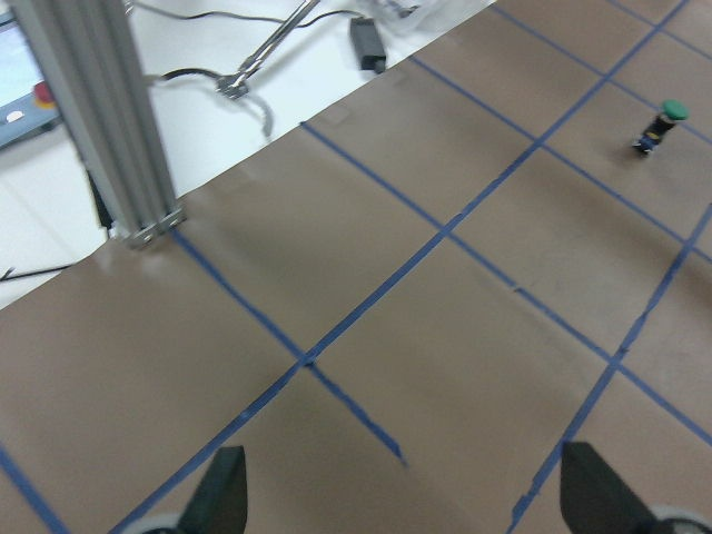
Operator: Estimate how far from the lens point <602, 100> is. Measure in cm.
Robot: 82.5 cm
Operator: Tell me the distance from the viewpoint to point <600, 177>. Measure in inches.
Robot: 28.8 in
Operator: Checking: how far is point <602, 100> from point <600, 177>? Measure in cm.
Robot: 17.5 cm
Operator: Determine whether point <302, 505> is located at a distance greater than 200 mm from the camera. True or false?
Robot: true
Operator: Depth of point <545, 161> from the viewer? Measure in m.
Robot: 0.729 m
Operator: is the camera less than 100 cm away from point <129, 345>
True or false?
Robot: true
